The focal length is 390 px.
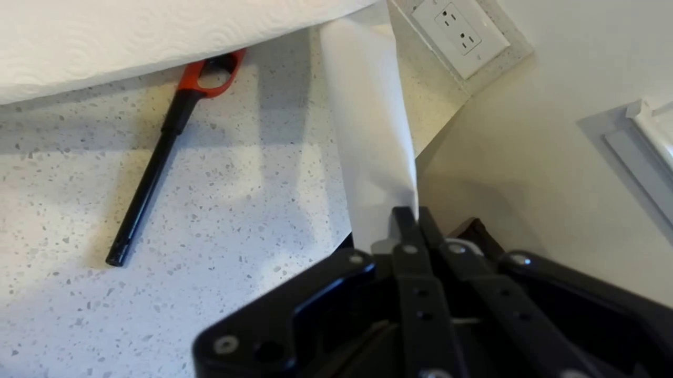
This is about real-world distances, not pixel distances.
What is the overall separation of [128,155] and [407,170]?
215mm

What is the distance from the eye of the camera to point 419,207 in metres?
0.165

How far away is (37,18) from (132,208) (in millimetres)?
125

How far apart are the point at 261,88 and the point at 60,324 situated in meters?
0.246

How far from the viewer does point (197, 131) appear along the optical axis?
1.043 feet

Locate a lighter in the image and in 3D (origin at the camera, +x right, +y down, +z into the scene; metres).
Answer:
(176, 118), at (-0.125, -0.055, 0.297)

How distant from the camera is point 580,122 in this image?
53.6 cm

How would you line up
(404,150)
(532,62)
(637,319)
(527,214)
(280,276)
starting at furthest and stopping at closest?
(527,214) → (532,62) → (280,276) → (404,150) → (637,319)

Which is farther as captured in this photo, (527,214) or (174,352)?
(527,214)

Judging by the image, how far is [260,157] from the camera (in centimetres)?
34.2

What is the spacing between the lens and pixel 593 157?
0.547 m

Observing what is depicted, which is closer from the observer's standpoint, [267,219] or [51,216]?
[51,216]

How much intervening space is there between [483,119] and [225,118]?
430mm

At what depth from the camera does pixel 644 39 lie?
45.5 cm

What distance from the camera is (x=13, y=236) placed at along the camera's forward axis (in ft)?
0.744

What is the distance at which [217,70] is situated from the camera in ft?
1.114

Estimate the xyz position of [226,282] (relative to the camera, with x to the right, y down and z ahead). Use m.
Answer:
(-0.082, 0.067, 0.283)

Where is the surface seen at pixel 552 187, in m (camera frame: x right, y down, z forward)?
(0.332, -0.005, 0.601)
